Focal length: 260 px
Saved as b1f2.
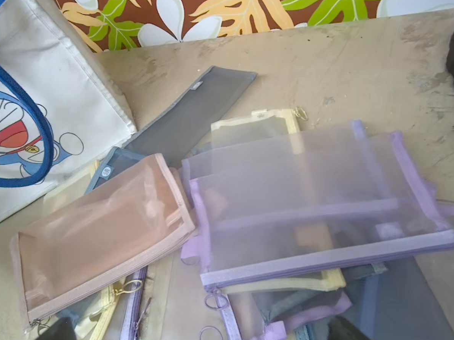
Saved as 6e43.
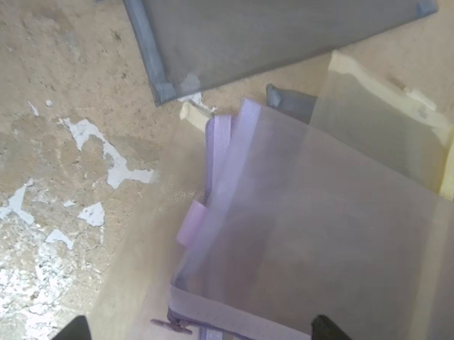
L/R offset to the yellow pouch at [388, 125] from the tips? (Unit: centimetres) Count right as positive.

12.1

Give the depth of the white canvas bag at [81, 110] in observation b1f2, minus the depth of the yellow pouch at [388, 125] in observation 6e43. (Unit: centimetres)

23.3

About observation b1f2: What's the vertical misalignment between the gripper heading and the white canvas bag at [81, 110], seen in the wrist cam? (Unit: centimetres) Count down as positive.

-1.0

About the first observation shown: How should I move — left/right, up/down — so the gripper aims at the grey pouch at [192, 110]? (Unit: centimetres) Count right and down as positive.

-1.7, -0.1

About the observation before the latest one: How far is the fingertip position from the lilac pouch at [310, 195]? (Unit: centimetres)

20.6

